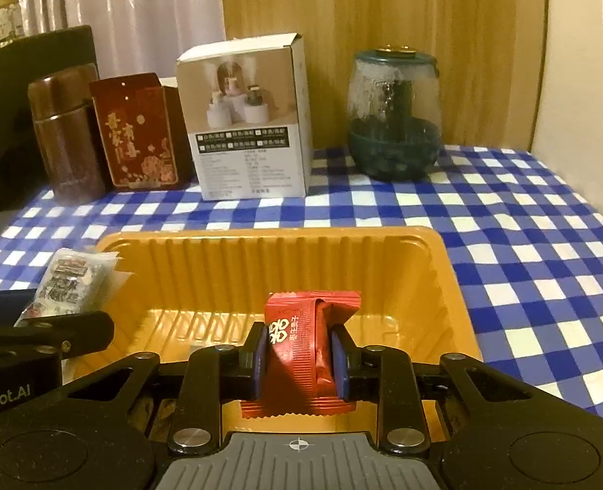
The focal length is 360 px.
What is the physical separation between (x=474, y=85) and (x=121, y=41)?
4.281 feet

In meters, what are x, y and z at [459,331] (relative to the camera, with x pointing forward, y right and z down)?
(0.178, 0.084, 0.046)

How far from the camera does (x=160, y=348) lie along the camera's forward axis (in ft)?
0.87

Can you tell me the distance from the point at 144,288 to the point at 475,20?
0.56 metres

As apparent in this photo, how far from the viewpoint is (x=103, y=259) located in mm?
171

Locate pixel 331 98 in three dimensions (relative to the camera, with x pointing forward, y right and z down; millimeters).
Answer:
(507, 44, -216)

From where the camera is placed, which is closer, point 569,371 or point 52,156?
point 569,371

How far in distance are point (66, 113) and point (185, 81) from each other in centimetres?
19.1

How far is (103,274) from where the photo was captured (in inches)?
6.57

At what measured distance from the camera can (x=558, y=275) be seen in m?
0.29

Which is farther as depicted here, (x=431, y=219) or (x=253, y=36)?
(x=253, y=36)

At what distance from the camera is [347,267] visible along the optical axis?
26.5 centimetres

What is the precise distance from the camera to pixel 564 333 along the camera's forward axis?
0.24 metres

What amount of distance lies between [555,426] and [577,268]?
345mm

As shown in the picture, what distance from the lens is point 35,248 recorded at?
37.7cm

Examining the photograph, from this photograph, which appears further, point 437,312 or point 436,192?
point 436,192

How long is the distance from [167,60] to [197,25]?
19.2 centimetres

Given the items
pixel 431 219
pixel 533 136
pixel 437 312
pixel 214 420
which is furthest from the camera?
pixel 533 136

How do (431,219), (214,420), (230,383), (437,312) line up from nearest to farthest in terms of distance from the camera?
(214,420), (230,383), (437,312), (431,219)

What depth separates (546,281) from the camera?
29.1cm

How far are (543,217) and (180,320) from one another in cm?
42.0

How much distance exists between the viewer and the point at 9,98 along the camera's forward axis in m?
0.53

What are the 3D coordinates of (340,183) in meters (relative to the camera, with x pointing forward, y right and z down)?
(0.461, 0.050, -0.078)
